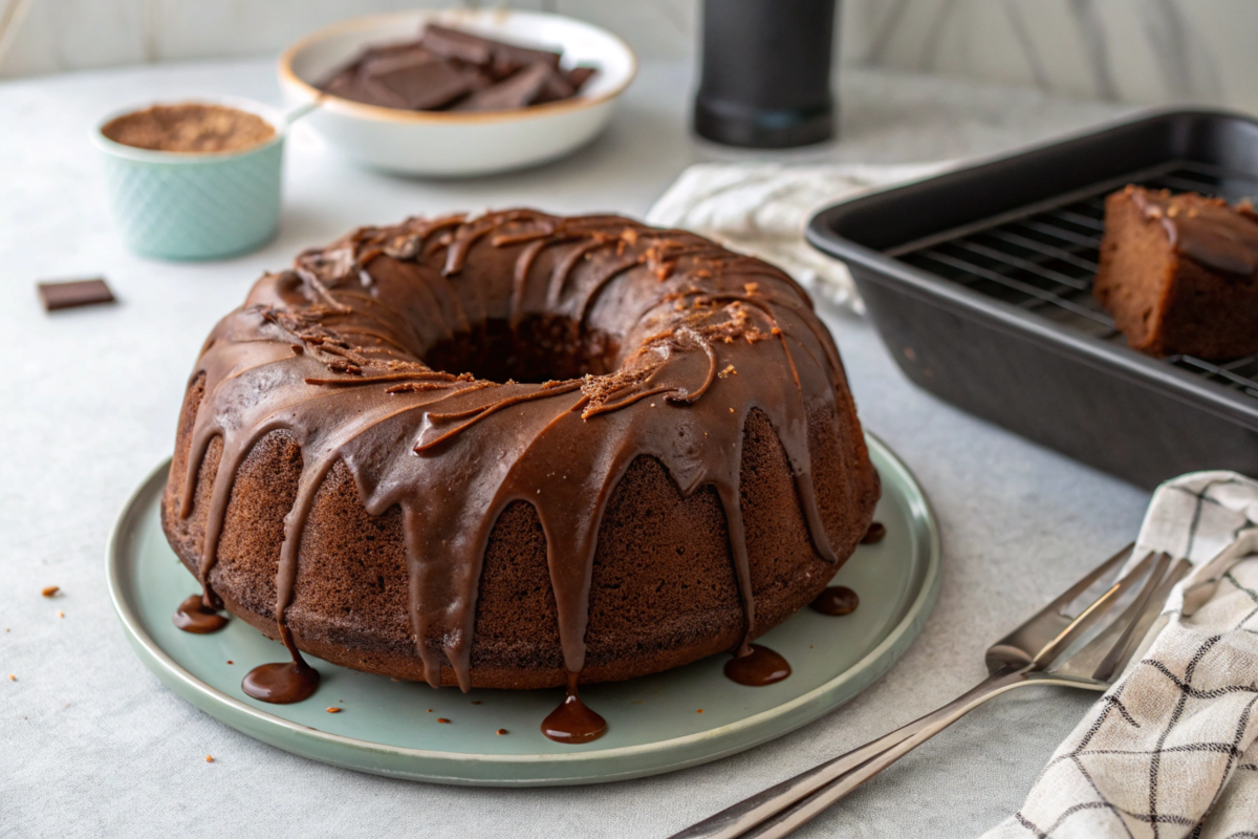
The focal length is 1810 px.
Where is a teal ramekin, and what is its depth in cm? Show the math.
Pixel: (195, 193)
Edge pixels: (109, 200), (278, 185)
Size in the image = √((278 - 109)² + (200 - 185)²) = 170 px
True size ≈ 8.0 cm
Distance = focal length × true size / size in the image = 1810 × 8.0 / 170 = 85.2 cm
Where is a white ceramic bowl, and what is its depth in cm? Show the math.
Pixel: (458, 130)
Edge pixels: (287, 97), (622, 92)
Size in the image = √((622 - 287)² + (97 - 92)²) = 335 px
True size ≈ 17.4 cm
Distance = focal length × true size / size in the image = 1810 × 17.4 / 335 = 94.0 cm
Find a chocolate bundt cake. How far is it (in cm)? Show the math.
Pixel: (520, 452)
Edge pixels: (172, 461), (862, 442)
Size in the image = √((862 - 172)² + (461 - 442)²) = 690 px
True size ≈ 22.7 cm
Distance = focal length × true size / size in the image = 1810 × 22.7 / 690 = 59.5 cm
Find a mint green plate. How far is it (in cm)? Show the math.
Pixel: (477, 719)
Edge pixels: (169, 682), (917, 631)
Size in the image = √((917 - 169)² + (682 - 631)²) = 750 px
True size ≈ 24.7 cm
Distance = focal length × true size / size in the image = 1810 × 24.7 / 750 = 59.6 cm
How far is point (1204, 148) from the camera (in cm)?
85.2
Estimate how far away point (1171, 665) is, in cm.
58.5
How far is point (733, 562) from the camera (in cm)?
59.7
